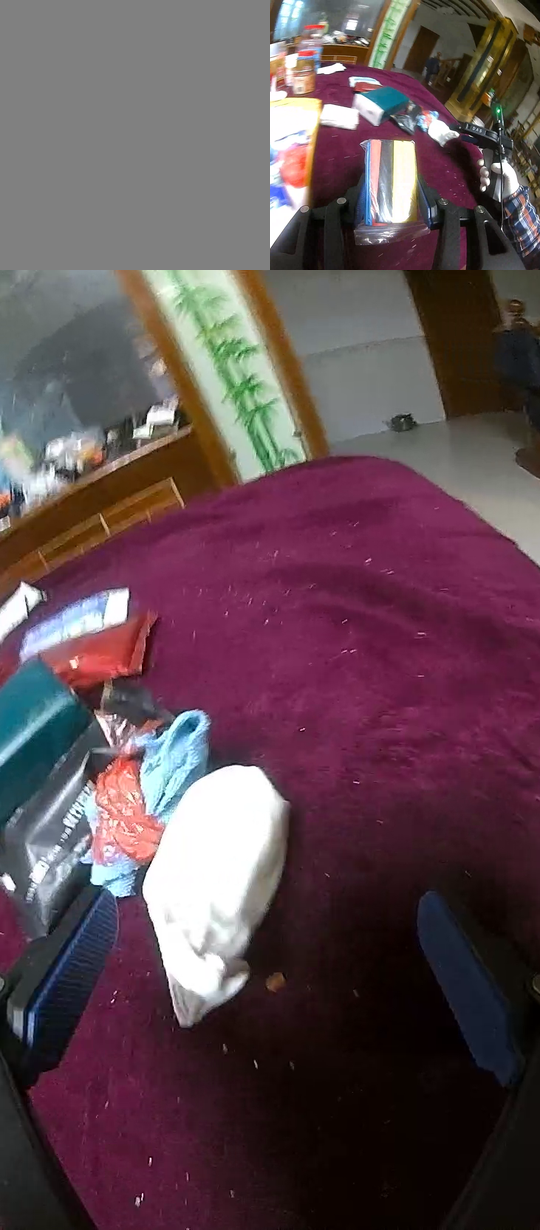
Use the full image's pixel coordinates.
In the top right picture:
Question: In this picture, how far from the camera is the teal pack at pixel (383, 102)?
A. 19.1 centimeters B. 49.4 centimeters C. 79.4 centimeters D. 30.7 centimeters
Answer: D. 30.7 centimeters

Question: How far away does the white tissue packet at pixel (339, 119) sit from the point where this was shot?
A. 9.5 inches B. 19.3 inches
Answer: A. 9.5 inches

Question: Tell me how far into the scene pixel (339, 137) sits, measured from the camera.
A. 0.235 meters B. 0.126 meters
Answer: A. 0.235 meters

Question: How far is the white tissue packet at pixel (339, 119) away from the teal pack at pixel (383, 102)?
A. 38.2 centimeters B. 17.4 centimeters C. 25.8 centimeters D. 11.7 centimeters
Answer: D. 11.7 centimeters

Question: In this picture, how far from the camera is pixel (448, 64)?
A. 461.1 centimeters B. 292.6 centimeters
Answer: B. 292.6 centimeters

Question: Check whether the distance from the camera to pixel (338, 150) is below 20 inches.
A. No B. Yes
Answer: B. Yes

